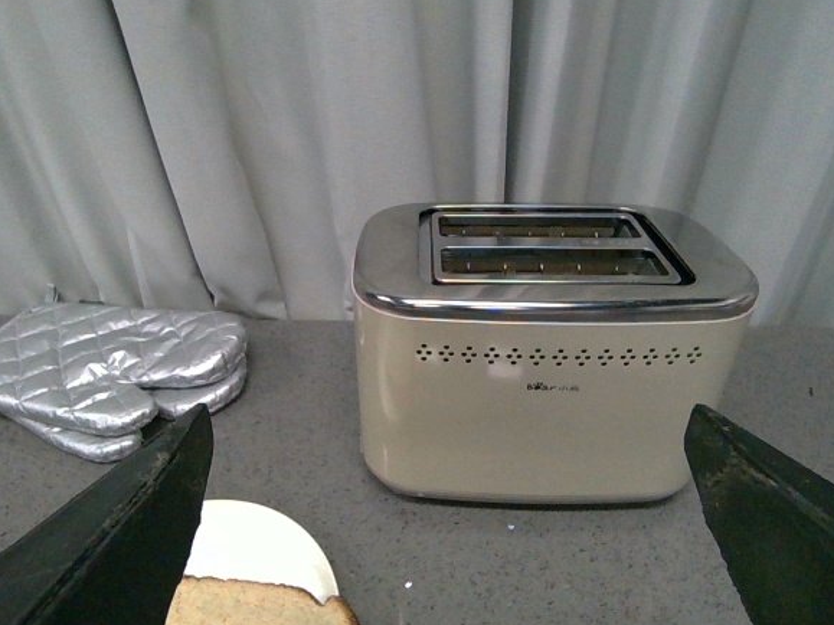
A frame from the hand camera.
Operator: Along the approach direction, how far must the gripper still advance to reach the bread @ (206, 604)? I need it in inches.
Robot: 4.9
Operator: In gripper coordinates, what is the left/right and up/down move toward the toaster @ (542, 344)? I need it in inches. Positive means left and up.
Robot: (-3.1, -4.9)
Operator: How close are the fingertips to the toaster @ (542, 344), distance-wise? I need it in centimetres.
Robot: 24.6
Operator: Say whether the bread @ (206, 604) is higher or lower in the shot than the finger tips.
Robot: lower
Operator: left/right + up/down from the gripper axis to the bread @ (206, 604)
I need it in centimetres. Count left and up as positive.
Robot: (11.9, -26.5)
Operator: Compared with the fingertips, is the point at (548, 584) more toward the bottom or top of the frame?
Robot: bottom
